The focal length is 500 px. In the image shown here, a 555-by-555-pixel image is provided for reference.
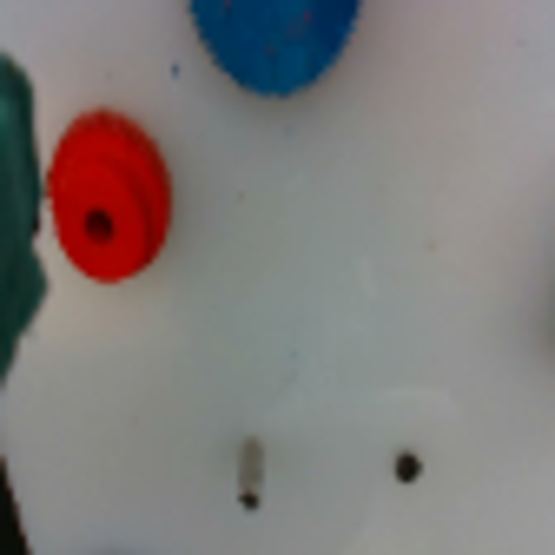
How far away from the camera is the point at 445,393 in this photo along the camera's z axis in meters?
0.286

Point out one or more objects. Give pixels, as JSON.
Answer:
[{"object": "red gear", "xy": [109, 194]}, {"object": "blue gear", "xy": [274, 36]}]

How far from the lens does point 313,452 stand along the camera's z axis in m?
0.316

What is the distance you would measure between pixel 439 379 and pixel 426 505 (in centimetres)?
10.4

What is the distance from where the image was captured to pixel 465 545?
32.6 cm

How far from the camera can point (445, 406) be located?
28.9 centimetres

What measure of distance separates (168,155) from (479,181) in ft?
0.550

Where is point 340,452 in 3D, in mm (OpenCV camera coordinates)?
(40, 114, 313)

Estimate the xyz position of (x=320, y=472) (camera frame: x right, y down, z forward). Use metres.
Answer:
(0.028, 0.131, 0.322)

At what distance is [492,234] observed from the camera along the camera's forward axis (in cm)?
25.2

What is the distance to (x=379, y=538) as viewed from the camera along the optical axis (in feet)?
1.100

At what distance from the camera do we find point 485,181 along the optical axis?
243 millimetres

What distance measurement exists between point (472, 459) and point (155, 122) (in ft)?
0.935

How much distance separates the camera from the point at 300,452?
1.044 feet
